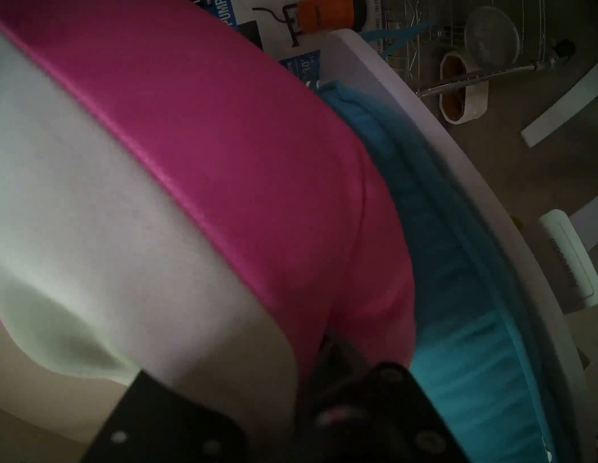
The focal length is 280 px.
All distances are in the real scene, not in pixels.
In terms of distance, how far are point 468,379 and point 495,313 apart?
4.0cm

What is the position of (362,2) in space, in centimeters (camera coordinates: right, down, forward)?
(10.5, -36.3, 39.8)

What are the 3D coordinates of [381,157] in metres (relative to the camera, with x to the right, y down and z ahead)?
(0.057, -0.051, 0.189)

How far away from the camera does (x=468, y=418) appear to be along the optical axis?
5.59 inches

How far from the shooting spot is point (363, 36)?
1.142 ft

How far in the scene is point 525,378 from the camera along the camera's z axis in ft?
0.424

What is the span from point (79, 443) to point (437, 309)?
330.6cm

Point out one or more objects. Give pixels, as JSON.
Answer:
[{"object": "cushion", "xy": [151, 178]}]

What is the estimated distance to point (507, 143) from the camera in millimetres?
903

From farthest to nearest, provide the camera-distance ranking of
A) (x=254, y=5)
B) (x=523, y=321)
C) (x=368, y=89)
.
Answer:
(x=254, y=5) → (x=368, y=89) → (x=523, y=321)

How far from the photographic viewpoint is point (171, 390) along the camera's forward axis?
0.218 feet

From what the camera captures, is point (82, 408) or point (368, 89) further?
point (82, 408)

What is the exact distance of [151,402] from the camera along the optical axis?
60 mm

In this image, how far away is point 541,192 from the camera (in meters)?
0.836

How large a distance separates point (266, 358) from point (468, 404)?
0.145 m

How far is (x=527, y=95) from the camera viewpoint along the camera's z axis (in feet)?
2.565

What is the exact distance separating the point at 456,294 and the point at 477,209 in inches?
2.71

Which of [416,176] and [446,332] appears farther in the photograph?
[416,176]
